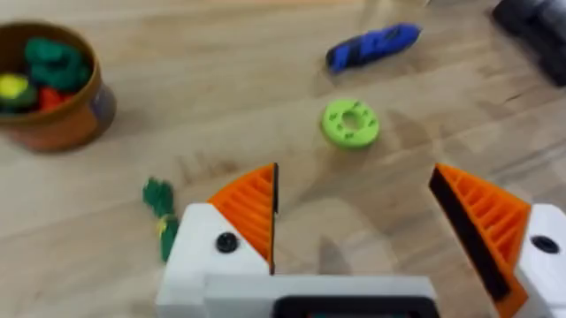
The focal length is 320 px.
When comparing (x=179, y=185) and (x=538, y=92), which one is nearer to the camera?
(x=179, y=185)

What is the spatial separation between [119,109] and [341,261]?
374mm

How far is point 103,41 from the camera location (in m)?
0.511

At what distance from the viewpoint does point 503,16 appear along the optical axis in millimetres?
720

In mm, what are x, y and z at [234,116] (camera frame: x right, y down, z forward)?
(-70, -71, 495)

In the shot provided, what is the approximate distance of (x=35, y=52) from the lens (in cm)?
36.1

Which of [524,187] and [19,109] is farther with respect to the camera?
[524,187]

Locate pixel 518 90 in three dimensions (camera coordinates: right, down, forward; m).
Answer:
(0.496, -0.150, 0.671)

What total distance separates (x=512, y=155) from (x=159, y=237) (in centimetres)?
60.5

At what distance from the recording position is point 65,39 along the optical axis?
0.386m

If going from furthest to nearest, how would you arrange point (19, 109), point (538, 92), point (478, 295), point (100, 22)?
point (538, 92), point (100, 22), point (478, 295), point (19, 109)

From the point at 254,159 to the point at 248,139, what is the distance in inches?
1.38

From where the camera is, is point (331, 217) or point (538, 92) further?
point (538, 92)

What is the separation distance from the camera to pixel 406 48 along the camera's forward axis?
2.042ft

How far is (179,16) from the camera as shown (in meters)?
0.573

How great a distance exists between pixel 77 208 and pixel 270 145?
261 millimetres

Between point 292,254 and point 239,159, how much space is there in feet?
0.496

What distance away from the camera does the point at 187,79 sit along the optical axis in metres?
0.509

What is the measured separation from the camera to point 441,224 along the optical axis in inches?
19.05

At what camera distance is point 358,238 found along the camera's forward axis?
1.464ft

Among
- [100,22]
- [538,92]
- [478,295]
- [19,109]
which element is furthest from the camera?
[538,92]

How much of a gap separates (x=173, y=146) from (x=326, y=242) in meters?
0.249

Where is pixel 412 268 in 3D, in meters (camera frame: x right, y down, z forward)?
(0.182, 0.147, 0.444)
